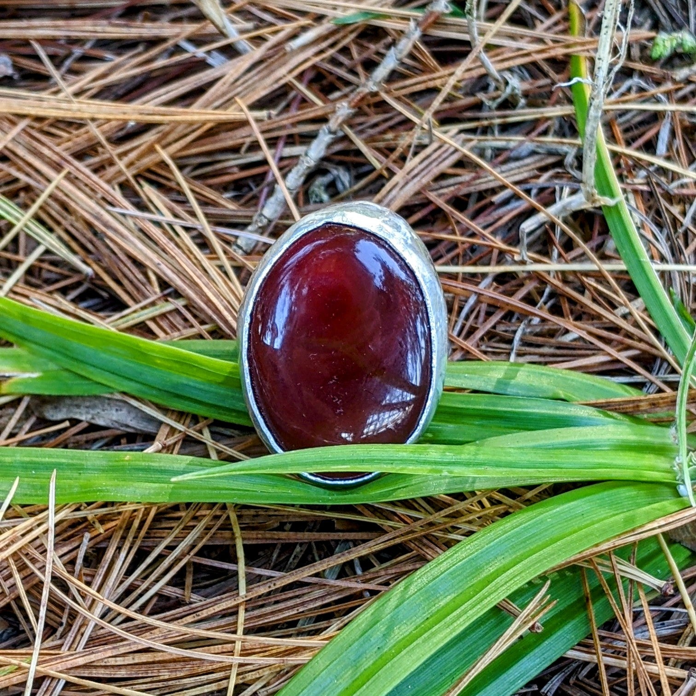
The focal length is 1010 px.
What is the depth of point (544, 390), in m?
0.12
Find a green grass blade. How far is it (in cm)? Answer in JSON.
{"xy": [490, 459], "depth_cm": 10.8}
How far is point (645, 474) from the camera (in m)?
0.12
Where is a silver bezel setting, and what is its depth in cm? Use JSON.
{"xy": [421, 272], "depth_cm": 11.2}
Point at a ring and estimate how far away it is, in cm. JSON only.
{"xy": [344, 335], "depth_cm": 10.8}
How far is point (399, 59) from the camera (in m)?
0.13
